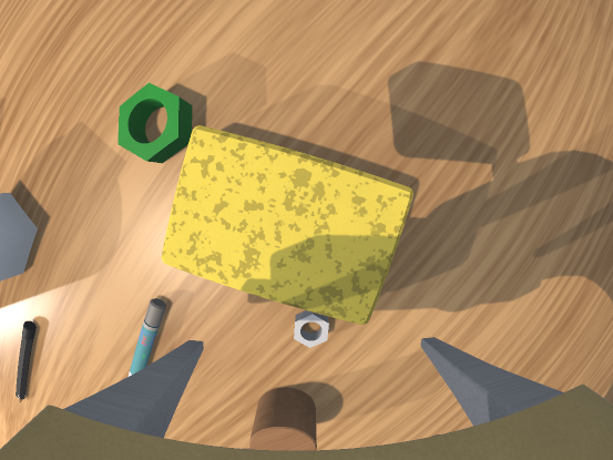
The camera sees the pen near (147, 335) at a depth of 141 mm.
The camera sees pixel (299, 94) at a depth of 132 mm.
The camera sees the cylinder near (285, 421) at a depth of 126 mm.
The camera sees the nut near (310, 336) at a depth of 146 mm.
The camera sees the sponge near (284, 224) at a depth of 116 mm.
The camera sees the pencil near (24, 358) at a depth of 147 mm.
